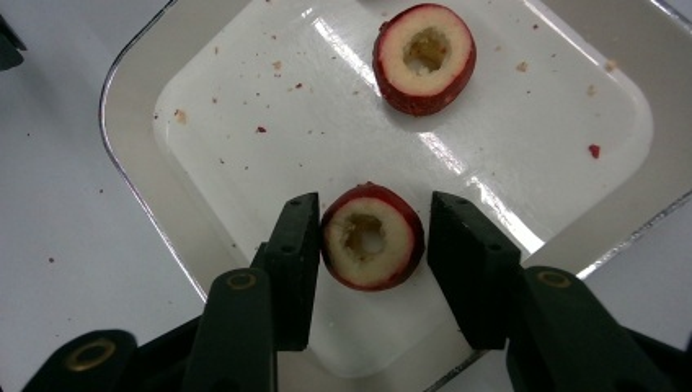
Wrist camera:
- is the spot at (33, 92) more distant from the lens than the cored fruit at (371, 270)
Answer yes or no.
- yes
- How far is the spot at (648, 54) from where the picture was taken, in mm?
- around 97 millimeters
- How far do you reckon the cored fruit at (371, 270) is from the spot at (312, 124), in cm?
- around 5.7 centimeters
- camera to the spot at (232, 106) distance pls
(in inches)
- around 5.2 inches
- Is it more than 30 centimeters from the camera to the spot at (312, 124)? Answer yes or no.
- no
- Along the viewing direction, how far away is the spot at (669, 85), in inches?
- around 3.8 inches
